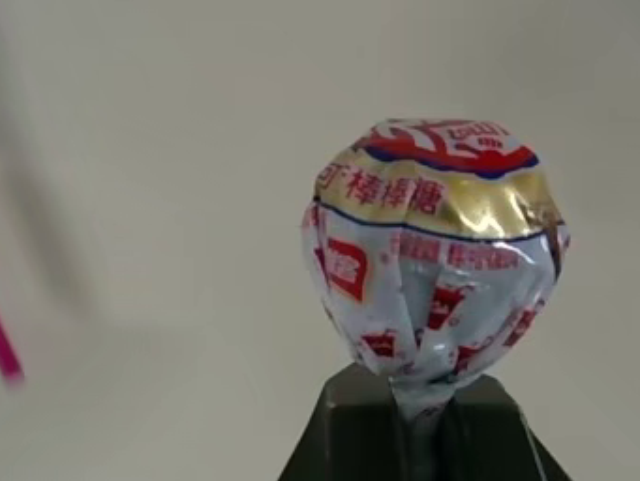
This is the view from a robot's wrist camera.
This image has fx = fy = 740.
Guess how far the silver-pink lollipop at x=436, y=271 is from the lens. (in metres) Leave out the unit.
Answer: 0.074
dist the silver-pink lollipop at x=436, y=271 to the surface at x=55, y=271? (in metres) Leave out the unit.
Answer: 0.116
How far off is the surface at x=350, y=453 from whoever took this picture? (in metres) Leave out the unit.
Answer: 0.071
